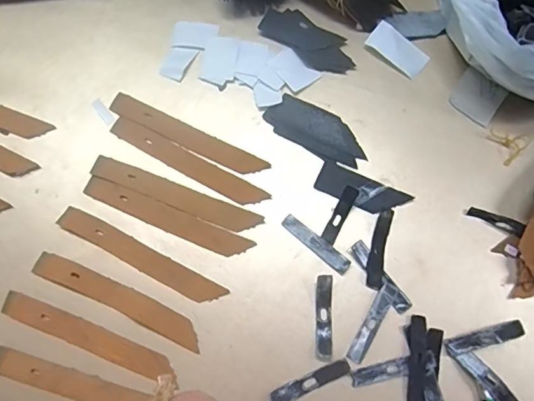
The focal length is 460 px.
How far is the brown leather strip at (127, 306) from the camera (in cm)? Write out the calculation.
Opposite edges: (38, 259), (196, 336)
Physical size ≈ 11.8 cm
Size in the image = √((196 - 38)² + (336 - 259)²) = 176 px
Depth = focal length · physical size / size in the image = 460 · 11.8 / 176 = 30.8 cm
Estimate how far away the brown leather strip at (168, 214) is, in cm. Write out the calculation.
Opposite edges: (87, 185), (244, 251)
Physical size ≈ 12.0 cm
Size in the image = √((244 - 87)² + (251 - 185)²) = 170 px
Depth = focal length · physical size / size in the image = 460 · 12.0 / 170 = 32.5 cm
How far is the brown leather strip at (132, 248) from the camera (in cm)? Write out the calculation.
Opposite edges: (63, 214), (217, 299)
Physical size ≈ 12.1 cm
Size in the image = √((217 - 63)² + (299 - 214)²) = 176 px
Depth = focal length · physical size / size in the image = 460 · 12.1 / 176 = 31.6 cm
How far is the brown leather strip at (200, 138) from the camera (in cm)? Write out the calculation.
Opposite edges: (112, 101), (260, 170)
Physical size ≈ 12.1 cm
Size in the image = √((260 - 112)² + (170 - 101)²) = 163 px
Depth = focal length · physical size / size in the image = 460 · 12.1 / 163 = 34.1 cm
